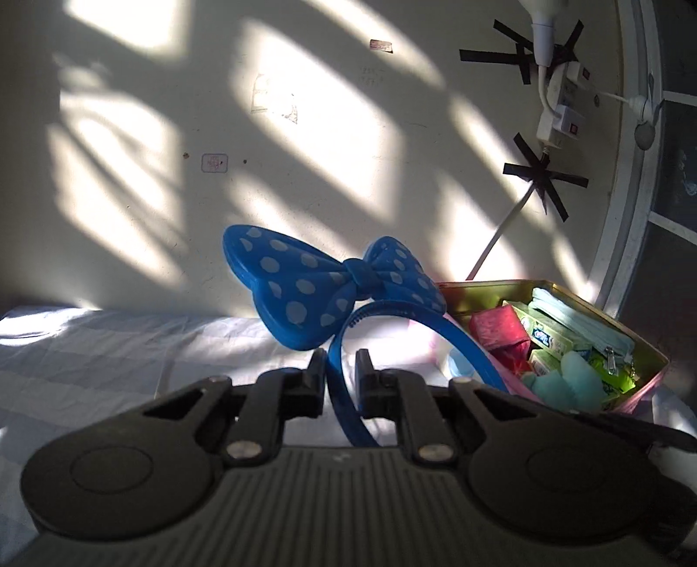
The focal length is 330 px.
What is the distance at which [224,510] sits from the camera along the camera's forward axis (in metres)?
0.04

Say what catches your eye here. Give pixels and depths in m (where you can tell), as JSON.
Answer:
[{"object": "white-dotted bow", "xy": [331, 284]}, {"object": "open pink tin box", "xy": [648, 349]}, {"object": "white sheet", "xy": [109, 349], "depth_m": 0.326}]

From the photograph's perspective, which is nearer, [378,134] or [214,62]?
[214,62]

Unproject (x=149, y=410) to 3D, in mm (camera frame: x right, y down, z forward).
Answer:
(-49, 33, 68)

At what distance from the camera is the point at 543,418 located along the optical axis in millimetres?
61

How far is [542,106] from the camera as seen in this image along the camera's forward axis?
1.311ft

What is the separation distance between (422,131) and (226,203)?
0.27 metres

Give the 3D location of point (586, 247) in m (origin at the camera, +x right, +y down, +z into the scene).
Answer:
(0.524, -0.072, 0.541)

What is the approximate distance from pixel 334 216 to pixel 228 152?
160mm

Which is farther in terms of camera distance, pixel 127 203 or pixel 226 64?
pixel 127 203

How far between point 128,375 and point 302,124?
355 millimetres

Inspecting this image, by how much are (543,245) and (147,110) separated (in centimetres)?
66.1

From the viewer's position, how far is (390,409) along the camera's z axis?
94mm

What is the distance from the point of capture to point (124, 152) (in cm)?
32.3

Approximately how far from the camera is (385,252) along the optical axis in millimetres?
224

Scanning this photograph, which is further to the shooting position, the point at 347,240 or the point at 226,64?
the point at 347,240

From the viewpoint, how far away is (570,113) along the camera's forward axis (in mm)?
341

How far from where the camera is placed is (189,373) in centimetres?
31.8
